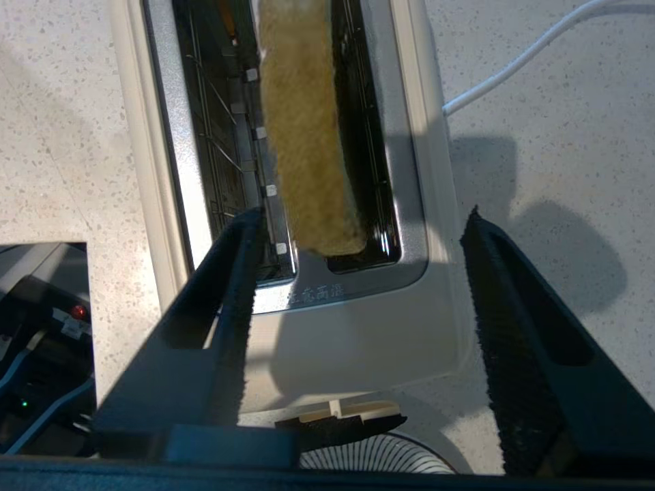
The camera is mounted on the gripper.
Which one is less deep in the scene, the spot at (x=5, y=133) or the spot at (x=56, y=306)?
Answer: The spot at (x=5, y=133)
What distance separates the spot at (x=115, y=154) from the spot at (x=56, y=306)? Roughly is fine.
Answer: Approximately 745 millimeters
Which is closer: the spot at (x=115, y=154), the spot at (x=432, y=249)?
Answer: The spot at (x=432, y=249)
